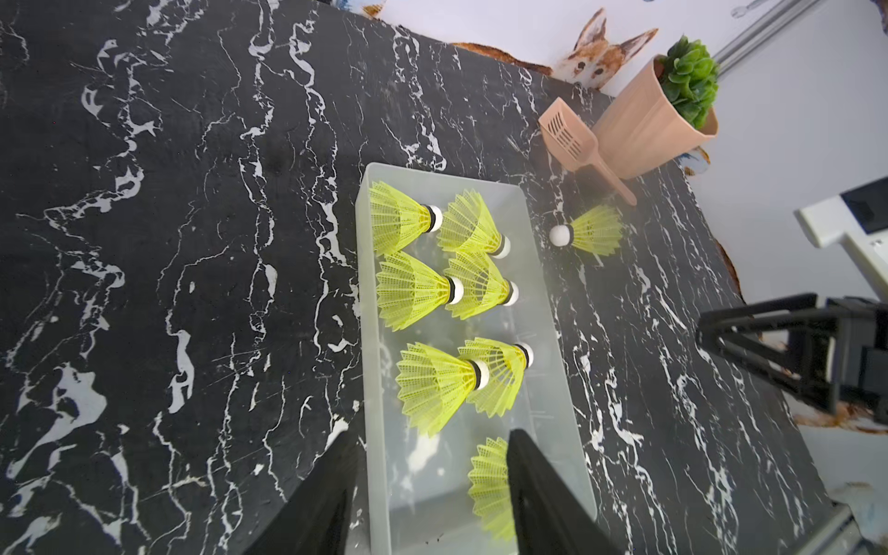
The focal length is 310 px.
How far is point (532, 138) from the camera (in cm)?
46.7
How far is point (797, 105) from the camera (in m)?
0.53
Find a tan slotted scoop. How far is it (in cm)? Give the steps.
Pixel: (571, 143)
Opposite edges: (544, 112), (628, 203)
Size in pixels = sqrt((628 - 544)^2 + (203 - 112)^2) = 124 px
Actual size: about 18.5 cm
Depth = focal length * actual size / size in pixels = 310 * 18.5 / 124 = 46.2 cm
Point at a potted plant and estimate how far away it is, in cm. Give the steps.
Pixel: (658, 120)
Opposite edges: (634, 77), (689, 150)
Size in pixels = sqrt((689 - 634)^2 + (150 - 77)^2) = 91 px
Actual size: about 12.3 cm
Depth = focal length * actual size / size in pixels = 310 * 12.3 / 91 = 41.9 cm
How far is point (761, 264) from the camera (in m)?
0.57
